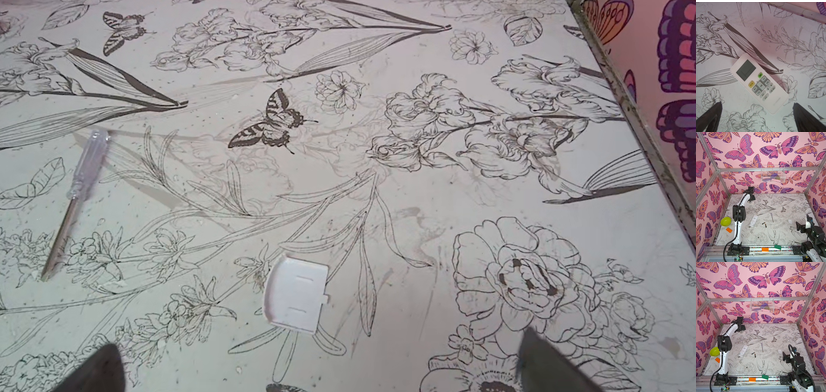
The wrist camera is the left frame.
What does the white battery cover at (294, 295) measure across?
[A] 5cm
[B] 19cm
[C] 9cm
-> [A] 5cm
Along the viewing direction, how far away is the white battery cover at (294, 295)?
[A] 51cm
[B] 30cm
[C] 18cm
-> [B] 30cm
